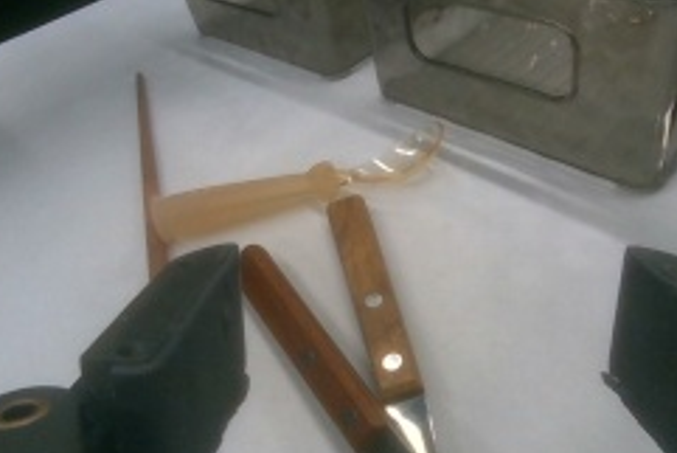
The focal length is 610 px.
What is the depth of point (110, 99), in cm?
37.3
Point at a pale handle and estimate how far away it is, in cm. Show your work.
Location: (198, 212)
Edges: (156, 223), (340, 174)
Apparent size = √((340 − 156)² + (223 − 174)²) = 190 px
Actual size ≈ 8.2 cm
Distance from the camera = focal length × actual size / apparent size = 610 × 8.2 / 190 = 26.3 cm
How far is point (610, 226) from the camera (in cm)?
22.5
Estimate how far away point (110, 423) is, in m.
0.07
